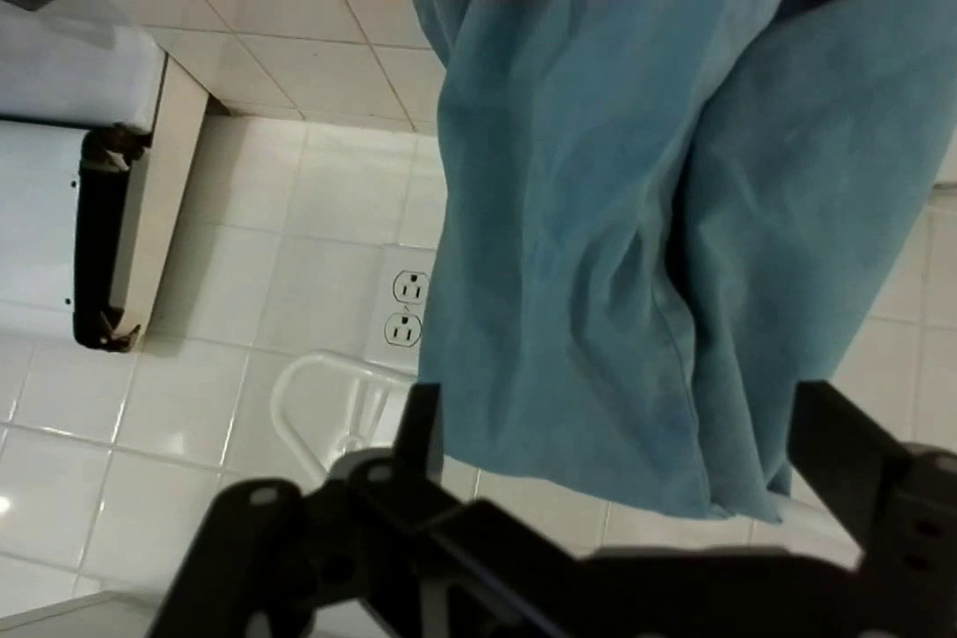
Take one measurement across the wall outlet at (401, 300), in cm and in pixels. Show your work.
Physical span ≈ 10.8 cm
Opposite edges: (389, 366), (411, 248)
Apparent span = √((411 − 389)² + (366 − 248)²) = 120 px
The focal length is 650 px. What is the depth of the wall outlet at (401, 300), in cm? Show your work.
Distance from the camera = focal length × physical span ÷ apparent span = 650 × 10.8 ÷ 120 = 58.5 cm
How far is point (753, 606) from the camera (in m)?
0.085
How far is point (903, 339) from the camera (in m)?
0.521
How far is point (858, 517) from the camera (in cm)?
13.1
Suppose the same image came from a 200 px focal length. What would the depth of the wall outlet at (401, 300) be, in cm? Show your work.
Distance from the camera = focal length × physical span ÷ apparent span = 200 × 10.8 ÷ 120 = 18.0 cm
